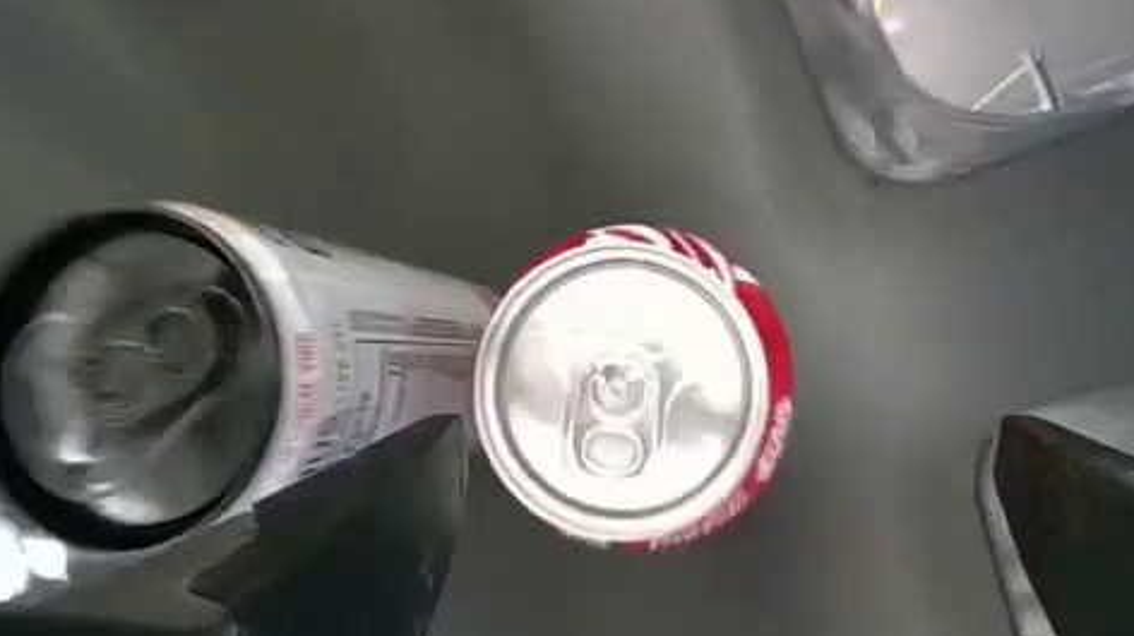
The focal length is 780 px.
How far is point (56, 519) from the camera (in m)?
0.121
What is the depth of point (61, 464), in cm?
12.4
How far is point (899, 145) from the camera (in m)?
0.262
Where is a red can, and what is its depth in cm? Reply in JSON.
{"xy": [633, 387], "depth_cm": 13.6}
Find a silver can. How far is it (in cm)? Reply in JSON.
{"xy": [164, 399], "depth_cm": 12.2}
